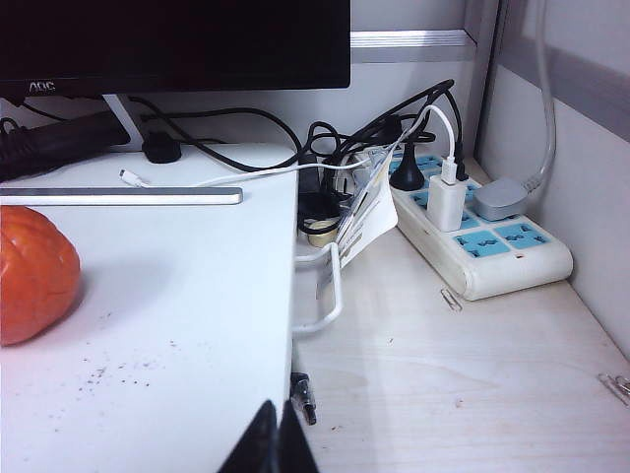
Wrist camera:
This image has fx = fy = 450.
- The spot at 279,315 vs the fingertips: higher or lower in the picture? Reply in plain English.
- The spot at 279,315 is higher in the picture.
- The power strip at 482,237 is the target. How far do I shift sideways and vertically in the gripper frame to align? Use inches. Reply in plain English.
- To line the gripper up with the power strip at 482,237 in its own frame, it should move 5.6 inches right and 4.7 inches down.
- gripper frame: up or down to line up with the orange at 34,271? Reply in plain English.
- For pointing at the orange at 34,271, the required vertical shift in gripper coordinates is down.
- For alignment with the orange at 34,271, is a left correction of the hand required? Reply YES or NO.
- YES
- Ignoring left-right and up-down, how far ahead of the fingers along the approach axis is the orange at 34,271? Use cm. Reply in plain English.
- In the pointing direction, the distance still to close between the jaws and the orange at 34,271 is 12.2 centimeters.
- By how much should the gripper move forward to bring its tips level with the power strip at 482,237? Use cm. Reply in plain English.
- Measured along the approach axis, the fingertips are short of the power strip at 482,237 by 26.5 centimeters.
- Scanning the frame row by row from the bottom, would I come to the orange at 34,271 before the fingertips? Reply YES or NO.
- NO.
